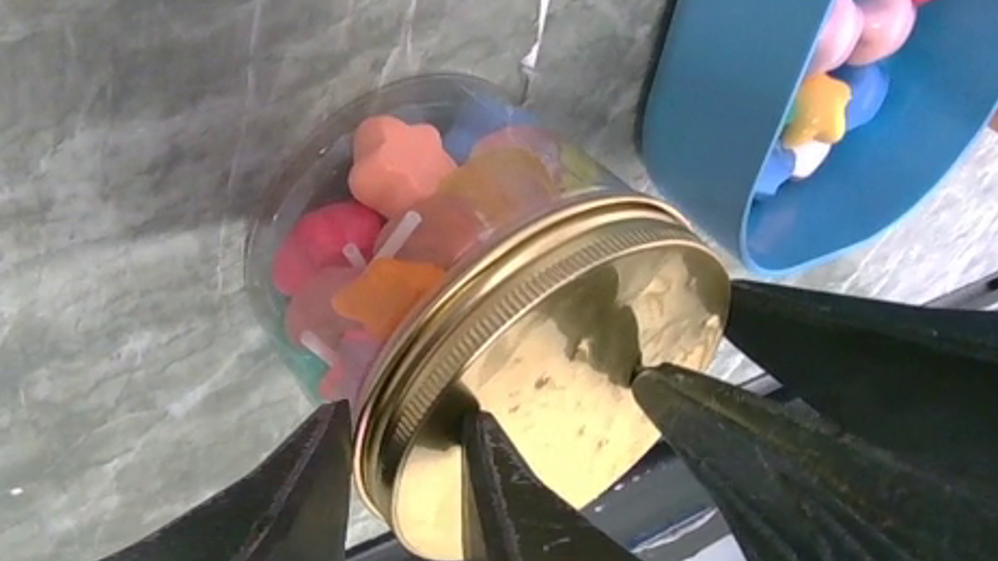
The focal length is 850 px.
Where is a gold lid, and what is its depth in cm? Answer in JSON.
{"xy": [604, 290], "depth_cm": 14.7}
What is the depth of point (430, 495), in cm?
15.7
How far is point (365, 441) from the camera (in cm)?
14.7
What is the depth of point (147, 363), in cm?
18.8
